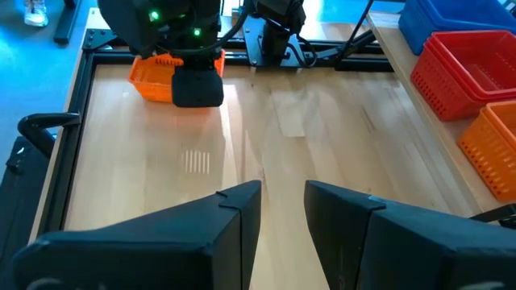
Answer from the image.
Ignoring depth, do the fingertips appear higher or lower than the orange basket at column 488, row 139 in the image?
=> lower
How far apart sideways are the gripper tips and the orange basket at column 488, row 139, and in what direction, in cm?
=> right: 26.3 cm
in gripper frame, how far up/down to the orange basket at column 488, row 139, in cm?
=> down: 4.0 cm
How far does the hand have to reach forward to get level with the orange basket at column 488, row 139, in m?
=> around 0.200 m
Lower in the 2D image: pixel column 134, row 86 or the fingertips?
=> the fingertips
